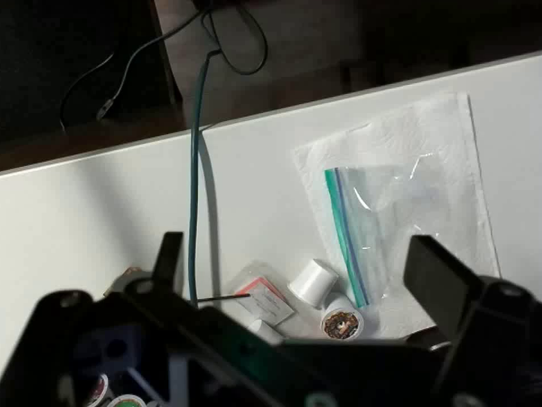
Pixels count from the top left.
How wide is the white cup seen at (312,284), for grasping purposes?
About 5.0 cm, judging by the image.

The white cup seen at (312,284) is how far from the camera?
That's 48.7 cm.

